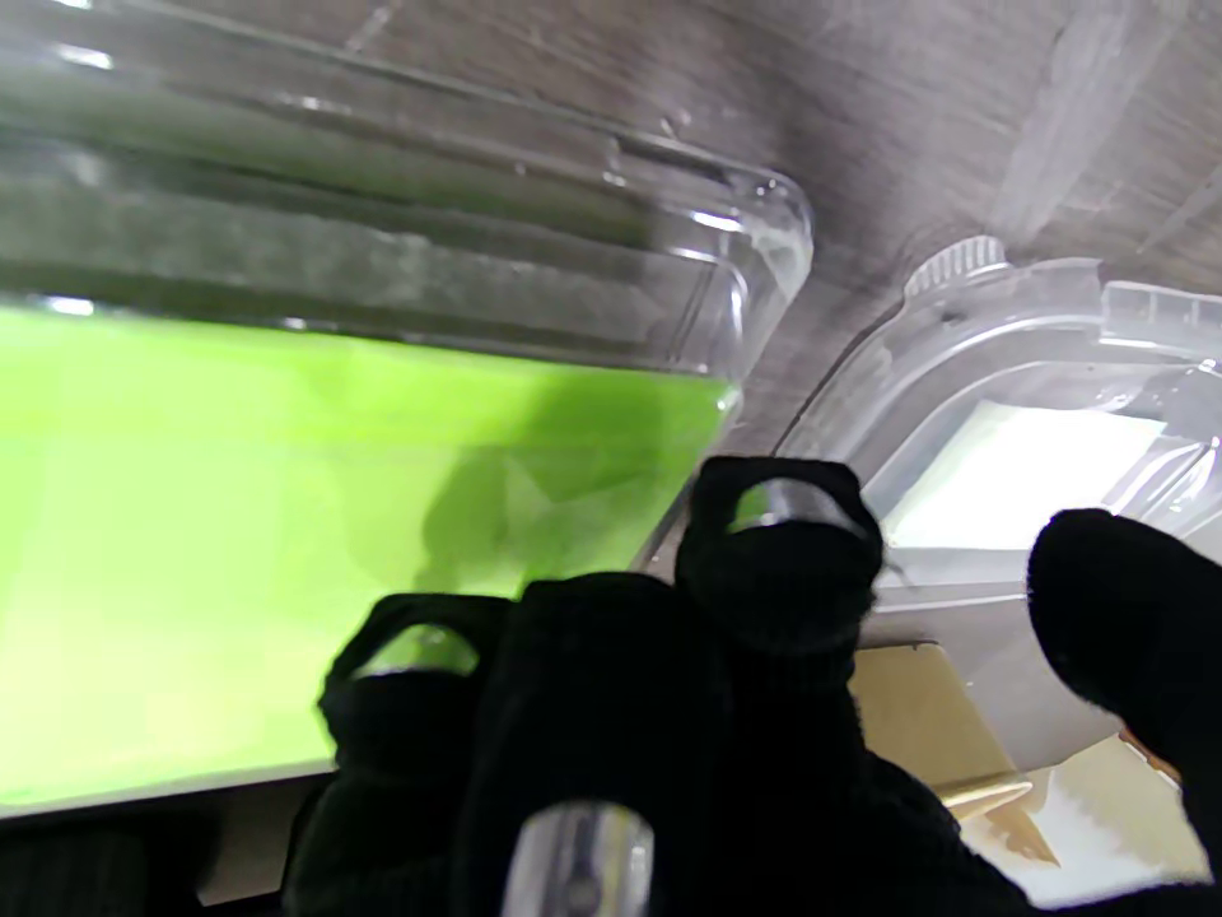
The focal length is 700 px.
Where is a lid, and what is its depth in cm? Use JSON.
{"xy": [138, 157], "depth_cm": 6.9}
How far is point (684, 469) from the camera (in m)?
0.101
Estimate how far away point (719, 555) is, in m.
0.060
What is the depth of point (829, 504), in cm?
6.3
